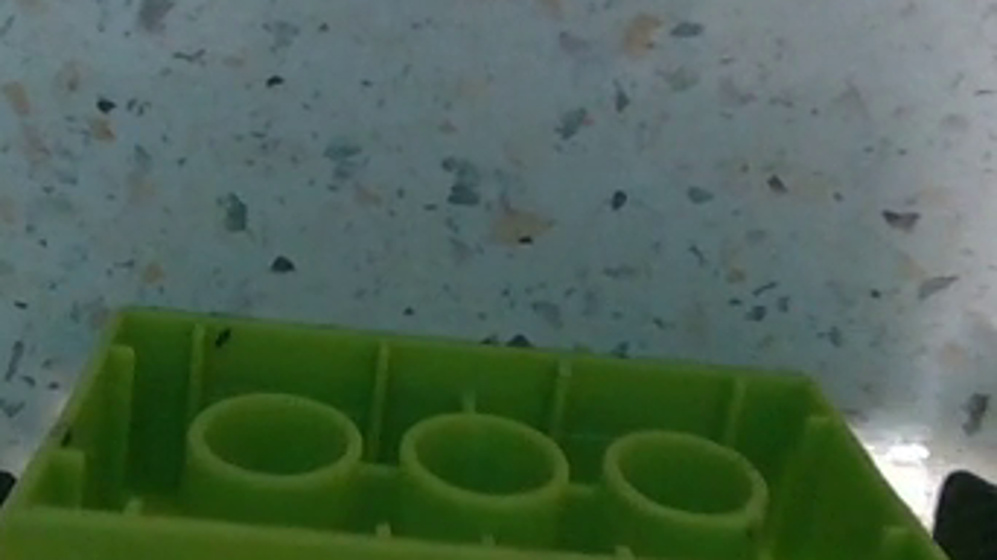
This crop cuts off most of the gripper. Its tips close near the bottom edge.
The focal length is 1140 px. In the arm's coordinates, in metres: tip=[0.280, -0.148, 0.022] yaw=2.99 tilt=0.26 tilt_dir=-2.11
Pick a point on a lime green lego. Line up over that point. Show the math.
Lime green lego: pixel (482, 549)
Going straight down, the gripper lands at: (481, 540)
Gap right in the picture ≈ -0.002 m
Gap up in the picture ≈ 0.010 m
Picture right, in the arm's axes = (cos(yaw), sin(yaw)) = (cos(2.99), sin(2.99)) = (-0.989, 0.151)
Picture up, in the arm's axes = (-sin(yaw), cos(yaw)) = (-0.151, -0.989)
Move = gap right × picture right + gap up × picture up = -0.002 × (-0.989, 0.151) + 0.010 × (-0.151, -0.989) = (0.000, -0.010) m
Target = tip + move = (0.280, -0.148) + (0.000, -0.010) = (0.280, -0.158) m
Length of the move = √(0.000² + (-0.010)²) = 0.010 m
Lined up to begin with (within 0.02 m)? 0.010 < 0.02, so yes
